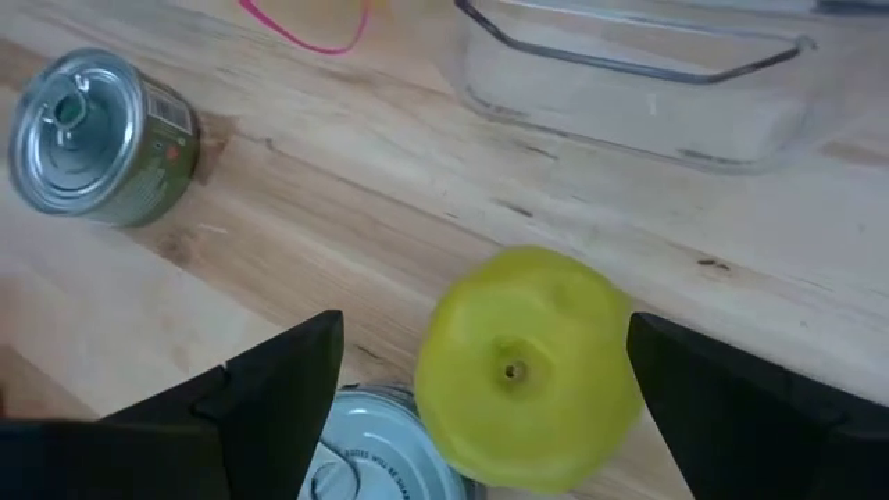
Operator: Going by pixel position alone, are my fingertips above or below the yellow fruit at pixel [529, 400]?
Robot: above
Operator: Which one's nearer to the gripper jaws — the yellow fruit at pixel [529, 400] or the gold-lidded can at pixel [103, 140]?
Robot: the yellow fruit
